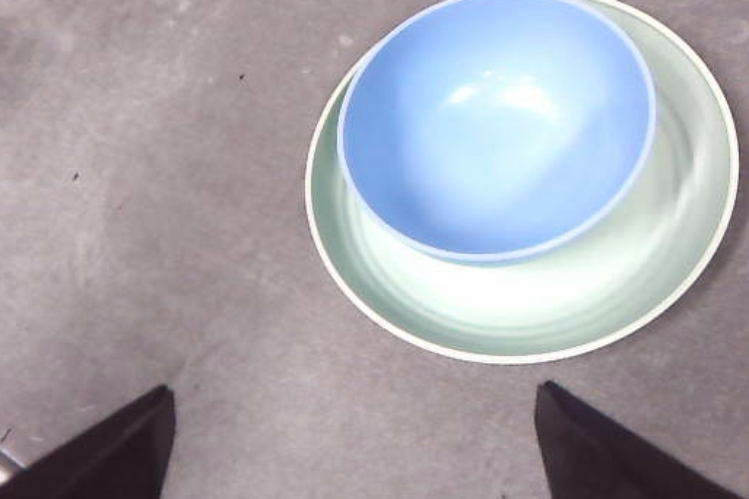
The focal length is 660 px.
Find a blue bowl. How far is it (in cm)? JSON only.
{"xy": [497, 117], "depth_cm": 36.1}
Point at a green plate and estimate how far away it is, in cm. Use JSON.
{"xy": [634, 277], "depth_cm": 30.1}
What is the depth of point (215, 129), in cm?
40.5
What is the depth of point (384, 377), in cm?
32.2
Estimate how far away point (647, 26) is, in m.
0.328
